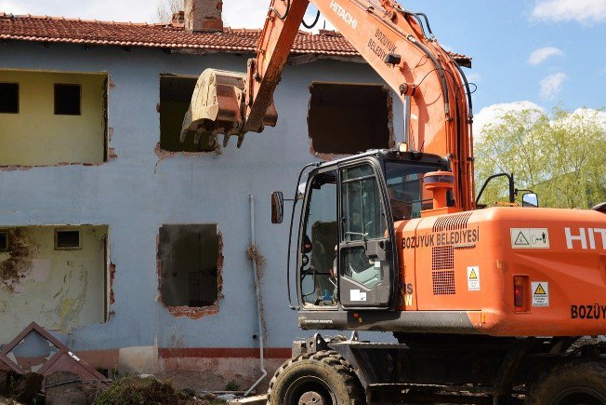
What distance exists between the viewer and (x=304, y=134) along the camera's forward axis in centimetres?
1563

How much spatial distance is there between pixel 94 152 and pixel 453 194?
10.3 m

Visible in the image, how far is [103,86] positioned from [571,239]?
1127 centimetres

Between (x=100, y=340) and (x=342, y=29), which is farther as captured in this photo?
(x=100, y=340)

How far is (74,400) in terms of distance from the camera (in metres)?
11.0

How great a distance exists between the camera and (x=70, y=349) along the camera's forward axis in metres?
14.0

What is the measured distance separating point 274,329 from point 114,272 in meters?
3.05

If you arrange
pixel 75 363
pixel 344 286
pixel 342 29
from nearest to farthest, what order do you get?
pixel 344 286 → pixel 342 29 → pixel 75 363

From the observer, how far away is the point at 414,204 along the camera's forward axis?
26.0ft

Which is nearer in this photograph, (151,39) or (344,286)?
(344,286)

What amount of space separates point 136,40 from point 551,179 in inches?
780

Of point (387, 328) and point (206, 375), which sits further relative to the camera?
point (206, 375)

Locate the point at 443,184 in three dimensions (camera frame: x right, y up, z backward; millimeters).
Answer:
(1320, 167, -7582)

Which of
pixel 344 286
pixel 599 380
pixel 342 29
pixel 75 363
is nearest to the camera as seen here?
pixel 599 380

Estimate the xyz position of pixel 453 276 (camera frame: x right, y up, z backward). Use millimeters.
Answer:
(1325, -654, -7183)

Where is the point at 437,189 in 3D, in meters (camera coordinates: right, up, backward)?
(1.27, 0.12, -7.63)

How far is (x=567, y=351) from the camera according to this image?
7571 mm

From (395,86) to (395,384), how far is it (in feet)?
10.2

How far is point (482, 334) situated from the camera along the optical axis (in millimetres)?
7185

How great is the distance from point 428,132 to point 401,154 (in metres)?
0.58

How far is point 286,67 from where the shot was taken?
15.7m

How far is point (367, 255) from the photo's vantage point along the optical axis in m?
7.95

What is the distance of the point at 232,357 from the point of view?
48.0 feet
